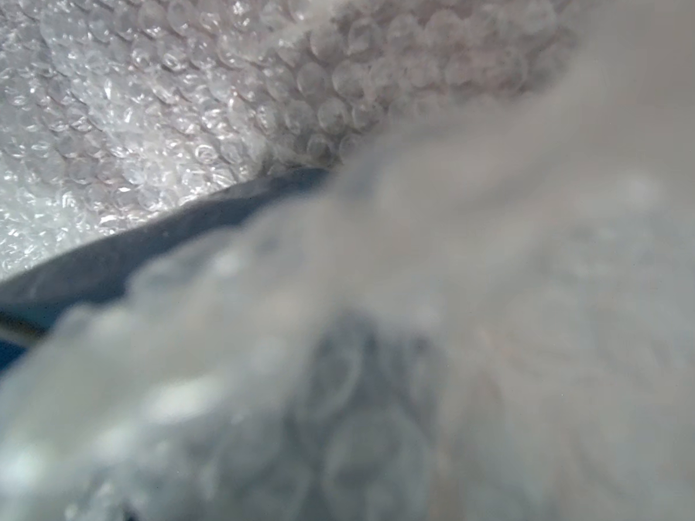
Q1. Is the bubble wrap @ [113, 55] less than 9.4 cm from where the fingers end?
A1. No

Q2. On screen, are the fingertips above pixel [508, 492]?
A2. Yes

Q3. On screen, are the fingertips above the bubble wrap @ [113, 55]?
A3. No

